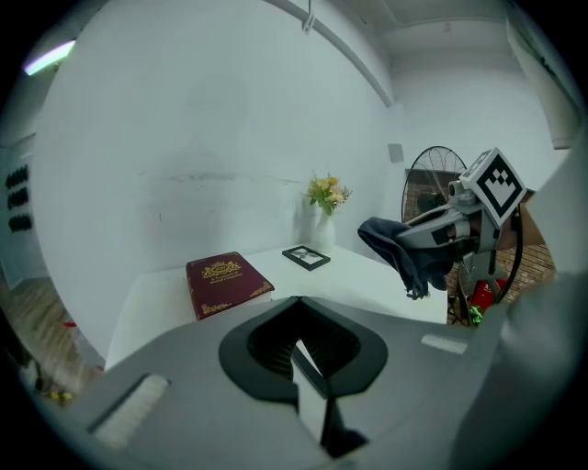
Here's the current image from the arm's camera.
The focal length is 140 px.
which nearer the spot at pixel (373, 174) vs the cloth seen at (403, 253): cloth seen at (403, 253)
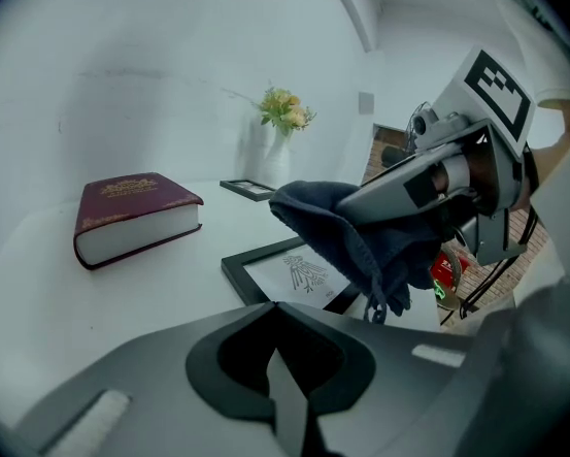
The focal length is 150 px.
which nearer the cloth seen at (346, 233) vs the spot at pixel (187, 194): cloth seen at (346, 233)
